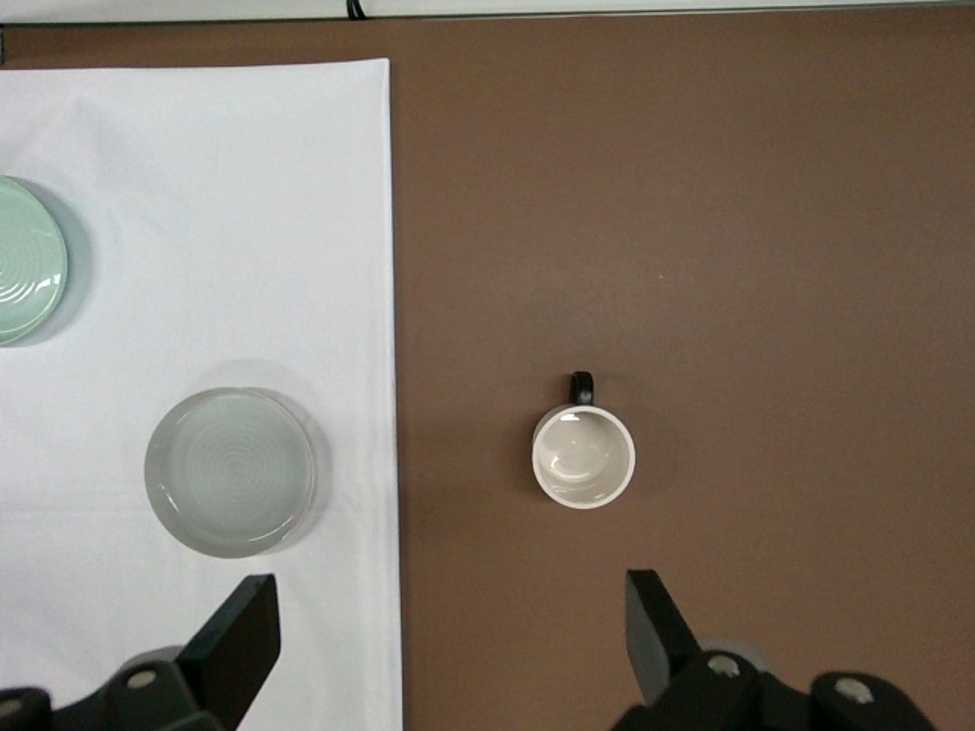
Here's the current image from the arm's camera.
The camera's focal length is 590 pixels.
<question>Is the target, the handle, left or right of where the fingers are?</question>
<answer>Easy: right.</answer>
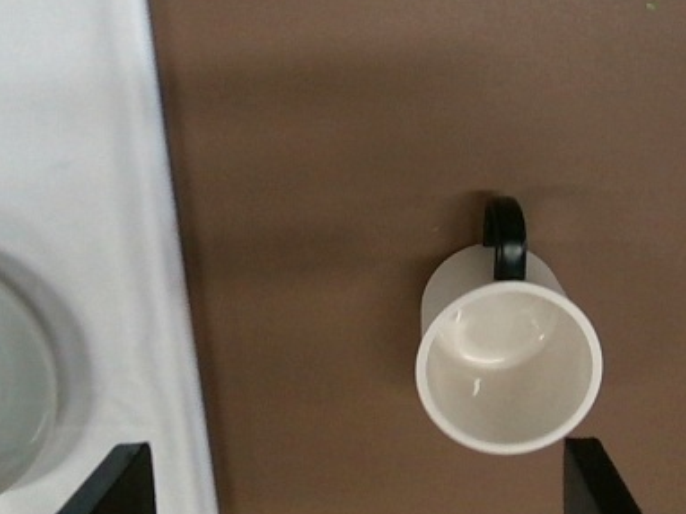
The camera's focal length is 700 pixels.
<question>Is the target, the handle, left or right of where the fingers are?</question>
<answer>Easy: right.</answer>
